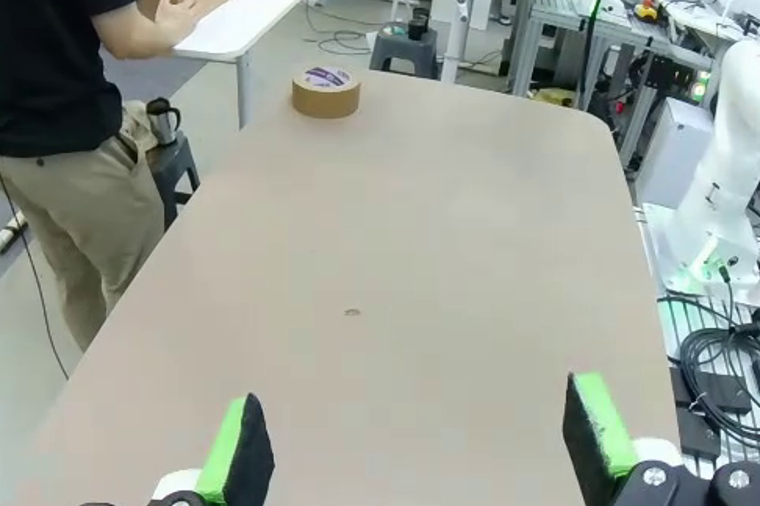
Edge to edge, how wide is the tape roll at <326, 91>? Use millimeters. approx. 104 millimeters
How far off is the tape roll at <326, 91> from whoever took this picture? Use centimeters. approx. 85.8 centimeters
